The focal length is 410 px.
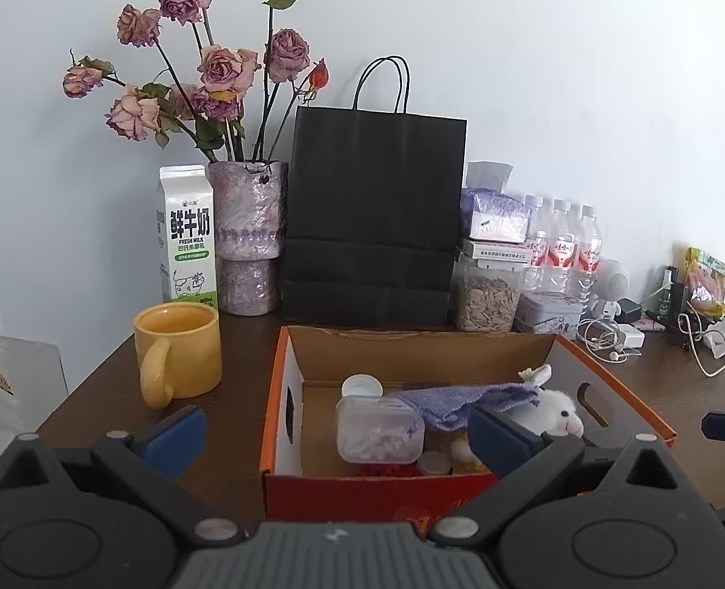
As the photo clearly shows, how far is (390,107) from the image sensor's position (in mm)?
636

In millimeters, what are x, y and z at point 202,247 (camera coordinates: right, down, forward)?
(-225, -67, 547)

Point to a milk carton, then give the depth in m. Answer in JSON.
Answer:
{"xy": [186, 234], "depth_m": 0.526}

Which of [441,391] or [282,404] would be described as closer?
[282,404]

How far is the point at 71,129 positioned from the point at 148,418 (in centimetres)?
63.7

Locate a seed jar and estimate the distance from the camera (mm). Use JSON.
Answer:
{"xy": [486, 299], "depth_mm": 620}

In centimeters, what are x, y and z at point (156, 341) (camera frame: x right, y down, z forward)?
(-19.6, 4.4, 35.5)

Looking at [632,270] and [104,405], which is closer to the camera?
[104,405]

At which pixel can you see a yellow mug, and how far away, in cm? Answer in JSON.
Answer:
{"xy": [177, 354], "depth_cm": 36.9}

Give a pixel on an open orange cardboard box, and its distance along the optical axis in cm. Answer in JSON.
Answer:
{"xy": [280, 397], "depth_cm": 29.6}

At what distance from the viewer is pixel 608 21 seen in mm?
585

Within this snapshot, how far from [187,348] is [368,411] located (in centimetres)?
20.0

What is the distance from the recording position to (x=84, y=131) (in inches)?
24.35

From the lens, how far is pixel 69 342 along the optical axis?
2.444 feet

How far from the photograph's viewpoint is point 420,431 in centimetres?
28.2

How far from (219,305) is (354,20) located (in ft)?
1.755

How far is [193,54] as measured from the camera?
0.592 m

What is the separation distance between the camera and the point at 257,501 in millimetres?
271

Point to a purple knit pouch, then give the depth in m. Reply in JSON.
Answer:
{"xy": [461, 397], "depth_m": 0.295}

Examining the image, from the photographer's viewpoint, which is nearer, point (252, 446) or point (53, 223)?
point (252, 446)

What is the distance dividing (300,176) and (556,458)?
1.803 ft

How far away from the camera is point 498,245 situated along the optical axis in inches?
22.41

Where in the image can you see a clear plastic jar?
[377,430]
